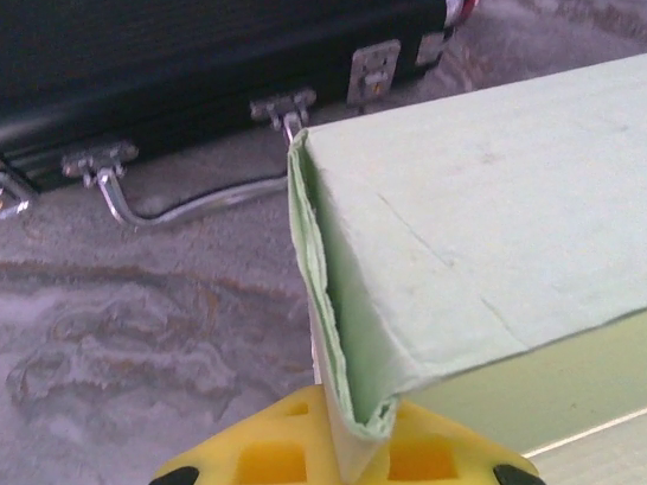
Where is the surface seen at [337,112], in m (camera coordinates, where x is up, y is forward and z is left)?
(0.078, 0.277, -0.008)

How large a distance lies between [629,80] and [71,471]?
0.251 m

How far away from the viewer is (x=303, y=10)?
0.724ft

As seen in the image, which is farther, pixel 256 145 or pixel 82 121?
pixel 256 145

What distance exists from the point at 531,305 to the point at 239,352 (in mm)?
183

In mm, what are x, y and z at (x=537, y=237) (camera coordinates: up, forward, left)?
(1, 73, -34)

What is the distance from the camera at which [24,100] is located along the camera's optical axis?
19.8 cm

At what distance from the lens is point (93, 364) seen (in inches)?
8.79

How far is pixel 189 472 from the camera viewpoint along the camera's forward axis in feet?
0.205

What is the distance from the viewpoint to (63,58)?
0.673 feet

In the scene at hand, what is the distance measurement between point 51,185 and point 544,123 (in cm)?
23.2

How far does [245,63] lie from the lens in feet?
0.703

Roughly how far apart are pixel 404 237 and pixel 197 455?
0.045 m

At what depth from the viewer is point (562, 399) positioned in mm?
146

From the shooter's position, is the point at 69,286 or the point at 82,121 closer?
the point at 82,121

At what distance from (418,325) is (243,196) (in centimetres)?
19.9

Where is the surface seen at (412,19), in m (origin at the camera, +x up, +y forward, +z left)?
(0.110, 0.228, -0.044)

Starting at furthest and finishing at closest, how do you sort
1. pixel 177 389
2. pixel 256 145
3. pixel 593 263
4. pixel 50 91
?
1. pixel 256 145
2. pixel 177 389
3. pixel 50 91
4. pixel 593 263

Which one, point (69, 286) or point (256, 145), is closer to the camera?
point (69, 286)

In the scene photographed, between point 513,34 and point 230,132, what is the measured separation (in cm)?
20.1

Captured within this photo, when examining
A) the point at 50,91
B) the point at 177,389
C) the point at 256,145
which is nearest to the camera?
the point at 50,91

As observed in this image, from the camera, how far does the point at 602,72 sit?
104 mm

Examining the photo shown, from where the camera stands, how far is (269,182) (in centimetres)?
25.0
